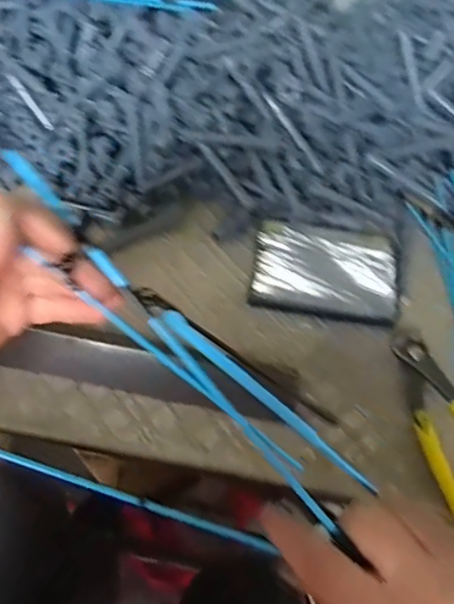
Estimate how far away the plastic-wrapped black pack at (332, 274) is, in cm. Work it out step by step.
Edges: (253, 263), (398, 285)
Actual span ~ 13.2 cm
Apparent span = sqrt((398 - 253)**2 + (285 - 263)**2) = 147 px
Focal length ~ 530 px
Depth = focal length * actual span / apparent span = 530 * 13.2 / 147 = 47.6 cm
